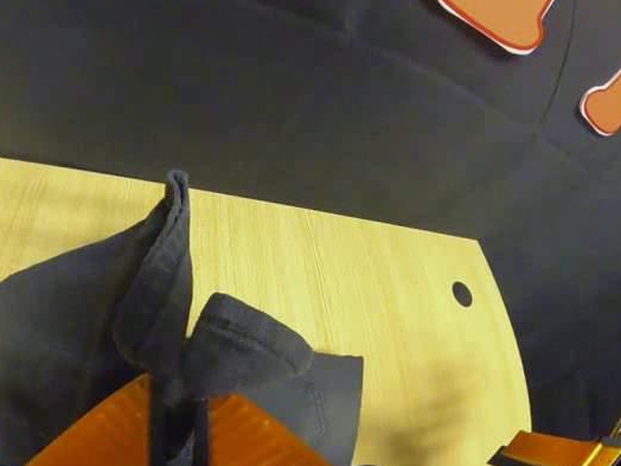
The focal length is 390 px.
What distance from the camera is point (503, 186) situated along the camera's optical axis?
25.98 inches

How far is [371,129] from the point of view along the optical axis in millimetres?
441

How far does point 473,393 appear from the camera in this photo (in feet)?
1.89

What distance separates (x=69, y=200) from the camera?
0.39 metres

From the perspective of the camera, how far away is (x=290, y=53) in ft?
1.05

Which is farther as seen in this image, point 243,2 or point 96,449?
point 243,2

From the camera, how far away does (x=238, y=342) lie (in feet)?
0.55

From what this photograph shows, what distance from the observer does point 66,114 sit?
0.33 metres

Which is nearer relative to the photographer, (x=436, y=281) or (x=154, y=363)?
(x=154, y=363)

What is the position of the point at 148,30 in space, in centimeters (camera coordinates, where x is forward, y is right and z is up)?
(26.1, -12.5, 20.1)

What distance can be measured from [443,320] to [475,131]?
0.35 m

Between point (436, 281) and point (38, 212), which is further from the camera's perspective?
point (436, 281)

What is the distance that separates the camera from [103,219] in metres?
0.41

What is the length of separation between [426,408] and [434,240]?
374mm

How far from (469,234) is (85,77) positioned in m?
0.81

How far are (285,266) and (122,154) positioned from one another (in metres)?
0.27

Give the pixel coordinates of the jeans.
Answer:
(51, 339)

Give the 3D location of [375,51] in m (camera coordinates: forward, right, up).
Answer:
(0.334, 0.077, 0.195)
